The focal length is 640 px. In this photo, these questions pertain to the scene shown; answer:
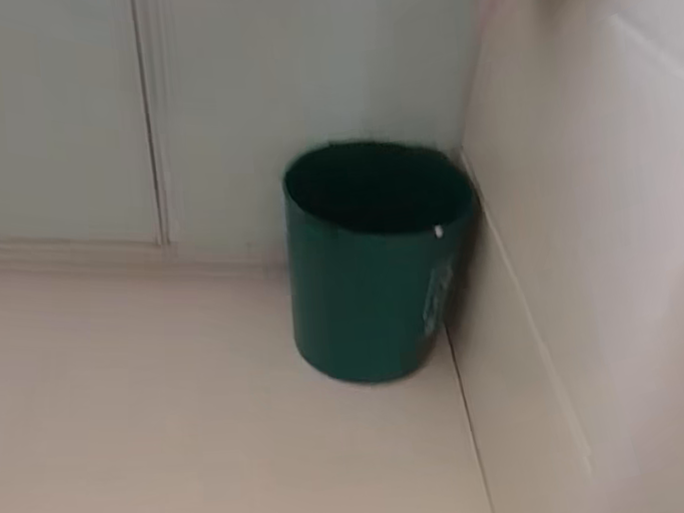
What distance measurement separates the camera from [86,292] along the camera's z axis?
106.8 cm

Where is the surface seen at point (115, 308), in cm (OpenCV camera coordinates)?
(-36.0, 8.2, 104.8)

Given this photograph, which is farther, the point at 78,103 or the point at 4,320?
the point at 4,320

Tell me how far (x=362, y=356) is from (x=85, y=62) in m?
0.561

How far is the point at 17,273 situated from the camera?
1.094 m

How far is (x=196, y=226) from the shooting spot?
1049 millimetres

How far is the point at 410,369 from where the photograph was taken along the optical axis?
93.7 cm

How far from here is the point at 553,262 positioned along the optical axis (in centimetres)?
85.3

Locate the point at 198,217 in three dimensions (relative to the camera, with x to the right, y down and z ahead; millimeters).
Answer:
(-228, -62, 1044)

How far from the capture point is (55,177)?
101.2cm

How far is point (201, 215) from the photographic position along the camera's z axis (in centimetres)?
104.2

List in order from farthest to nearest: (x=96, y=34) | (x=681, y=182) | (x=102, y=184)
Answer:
(x=102, y=184) → (x=96, y=34) → (x=681, y=182)

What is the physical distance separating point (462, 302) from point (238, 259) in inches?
14.76

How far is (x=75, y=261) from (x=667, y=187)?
2.939ft

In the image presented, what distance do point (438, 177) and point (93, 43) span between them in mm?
503

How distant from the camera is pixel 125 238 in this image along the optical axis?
105.2 cm

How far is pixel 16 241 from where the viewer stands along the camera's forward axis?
3.436ft

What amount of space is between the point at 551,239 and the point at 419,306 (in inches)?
7.81

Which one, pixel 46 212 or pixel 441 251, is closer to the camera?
pixel 441 251

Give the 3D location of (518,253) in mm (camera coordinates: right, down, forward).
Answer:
(247, -4, 886)

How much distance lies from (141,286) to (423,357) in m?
0.480

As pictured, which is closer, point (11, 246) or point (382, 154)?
point (382, 154)

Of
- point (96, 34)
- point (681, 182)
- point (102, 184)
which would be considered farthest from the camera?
point (102, 184)
